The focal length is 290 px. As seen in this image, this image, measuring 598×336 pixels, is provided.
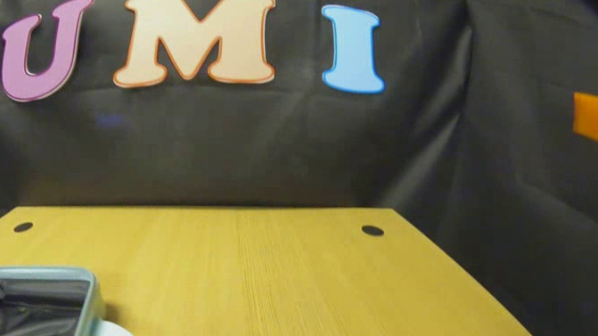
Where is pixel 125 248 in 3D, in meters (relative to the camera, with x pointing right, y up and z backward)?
(-0.308, -0.149, -0.419)

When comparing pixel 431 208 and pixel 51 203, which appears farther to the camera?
pixel 431 208

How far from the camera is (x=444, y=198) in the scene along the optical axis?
2.482 feet

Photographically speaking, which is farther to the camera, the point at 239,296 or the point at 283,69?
the point at 283,69

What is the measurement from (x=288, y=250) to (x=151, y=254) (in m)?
0.244

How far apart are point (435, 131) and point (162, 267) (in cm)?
76.8

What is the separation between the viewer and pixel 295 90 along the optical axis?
63.6 cm

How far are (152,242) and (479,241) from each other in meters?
0.885

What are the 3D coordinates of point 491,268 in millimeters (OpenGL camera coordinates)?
(624, -308, -701)

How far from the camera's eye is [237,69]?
0.588 m

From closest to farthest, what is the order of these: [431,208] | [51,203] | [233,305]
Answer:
[233,305]
[51,203]
[431,208]

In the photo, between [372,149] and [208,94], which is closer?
[208,94]

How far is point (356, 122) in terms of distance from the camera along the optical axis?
69.4 centimetres

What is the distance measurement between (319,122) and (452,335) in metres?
0.558

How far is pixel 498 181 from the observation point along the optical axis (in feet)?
2.313

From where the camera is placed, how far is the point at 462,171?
0.740 meters

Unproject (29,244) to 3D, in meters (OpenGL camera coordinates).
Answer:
(-0.533, -0.134, -0.359)

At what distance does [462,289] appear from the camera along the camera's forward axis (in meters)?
0.418

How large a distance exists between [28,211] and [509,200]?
135.9cm

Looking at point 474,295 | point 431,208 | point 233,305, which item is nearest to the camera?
point 233,305

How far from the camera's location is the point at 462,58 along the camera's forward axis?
2.334 feet

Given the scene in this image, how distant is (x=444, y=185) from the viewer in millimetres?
753

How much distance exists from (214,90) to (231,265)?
414 mm
